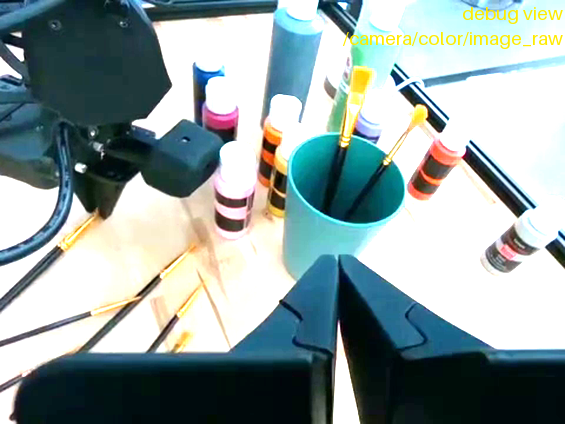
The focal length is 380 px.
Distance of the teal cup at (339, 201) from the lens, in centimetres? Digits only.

32.3

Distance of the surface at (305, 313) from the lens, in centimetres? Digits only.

7.0

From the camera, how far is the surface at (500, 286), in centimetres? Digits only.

37.6

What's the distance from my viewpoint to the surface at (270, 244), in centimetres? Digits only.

36.8

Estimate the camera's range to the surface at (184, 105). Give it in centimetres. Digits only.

46.4

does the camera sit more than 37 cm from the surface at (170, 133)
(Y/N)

N.

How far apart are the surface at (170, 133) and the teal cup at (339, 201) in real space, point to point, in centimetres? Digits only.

14.5

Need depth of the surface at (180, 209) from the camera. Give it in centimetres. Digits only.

37.8

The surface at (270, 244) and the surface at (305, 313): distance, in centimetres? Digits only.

29.8

